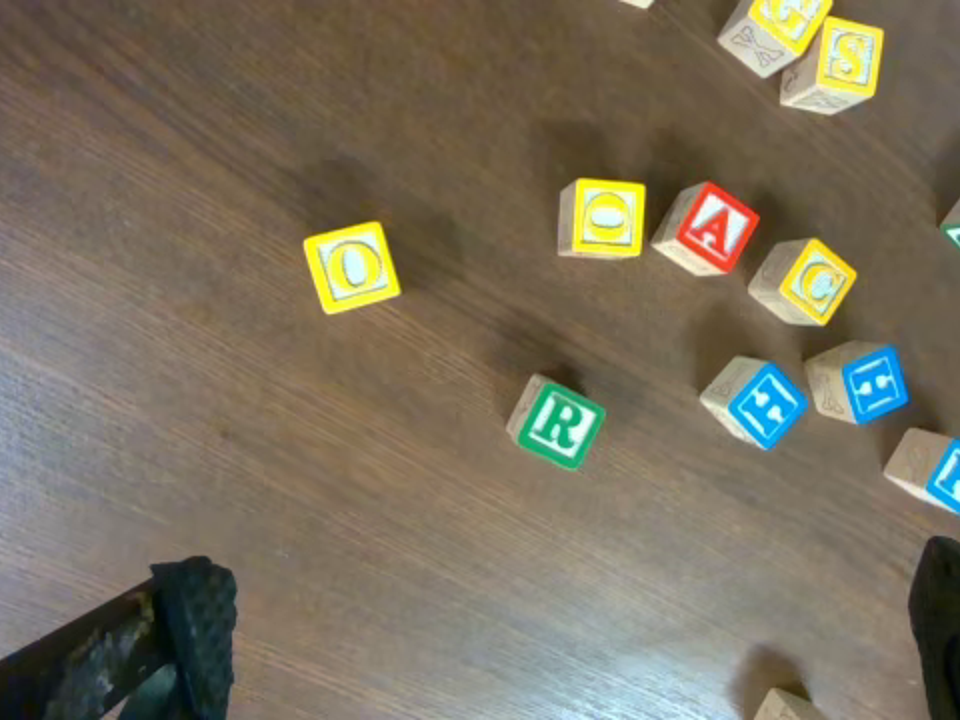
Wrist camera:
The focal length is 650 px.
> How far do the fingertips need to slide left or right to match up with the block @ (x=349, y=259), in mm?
79 millimeters to the left
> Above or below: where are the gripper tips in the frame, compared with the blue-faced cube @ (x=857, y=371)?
below
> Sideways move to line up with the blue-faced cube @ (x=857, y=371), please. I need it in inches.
5.6 inches to the right
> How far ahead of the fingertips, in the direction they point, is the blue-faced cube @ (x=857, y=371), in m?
~0.200 meters
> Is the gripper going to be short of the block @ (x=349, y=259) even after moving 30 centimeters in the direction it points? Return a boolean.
false
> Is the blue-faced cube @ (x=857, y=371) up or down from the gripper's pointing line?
down
